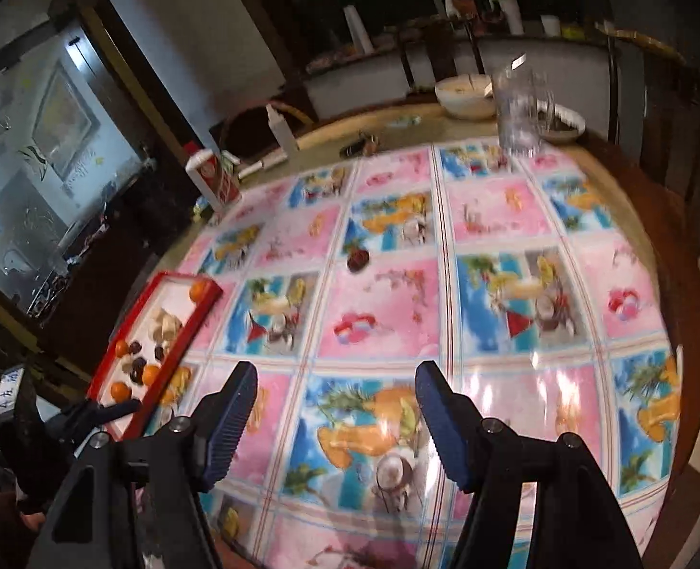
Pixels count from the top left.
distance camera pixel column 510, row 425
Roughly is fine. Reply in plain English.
Somewhere near 194mm.

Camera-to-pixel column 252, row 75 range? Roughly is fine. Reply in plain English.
Pixel column 252, row 75 sits about 1368mm away.

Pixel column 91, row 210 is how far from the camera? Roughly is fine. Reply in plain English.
Roughly 1146mm from the viewpoint.

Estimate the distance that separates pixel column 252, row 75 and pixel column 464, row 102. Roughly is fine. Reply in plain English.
They're about 1446mm apart.

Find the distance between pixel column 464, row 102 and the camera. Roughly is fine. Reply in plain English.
Roughly 539mm from the viewpoint.

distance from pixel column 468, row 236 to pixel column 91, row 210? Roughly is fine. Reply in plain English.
About 1825mm, straight-line.

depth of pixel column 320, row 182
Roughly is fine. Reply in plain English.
About 555mm.

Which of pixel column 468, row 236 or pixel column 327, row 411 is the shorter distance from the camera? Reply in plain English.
Closer: pixel column 327, row 411

